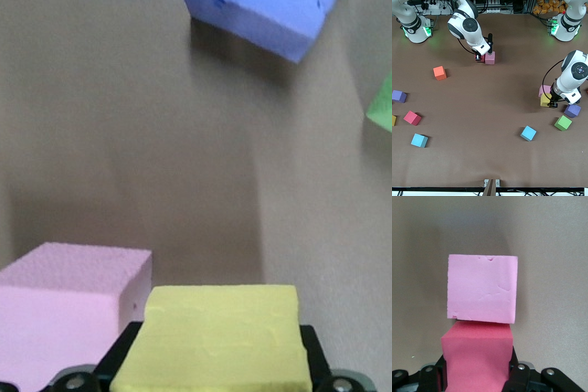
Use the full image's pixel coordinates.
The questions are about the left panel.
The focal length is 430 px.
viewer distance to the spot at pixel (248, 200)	0.229 m
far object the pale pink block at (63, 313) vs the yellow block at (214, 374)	the pale pink block
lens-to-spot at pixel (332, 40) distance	0.209 m
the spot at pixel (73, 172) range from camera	0.239 m
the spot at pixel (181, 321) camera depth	0.153 m
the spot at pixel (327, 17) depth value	0.208 m
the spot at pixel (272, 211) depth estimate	0.228 m
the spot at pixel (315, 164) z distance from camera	0.221 m
